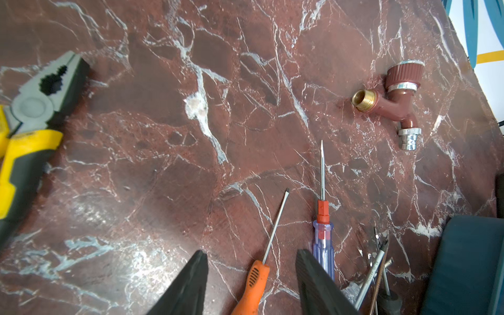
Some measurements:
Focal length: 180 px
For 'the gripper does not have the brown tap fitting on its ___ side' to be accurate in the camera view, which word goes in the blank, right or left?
left
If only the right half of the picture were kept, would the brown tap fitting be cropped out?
no
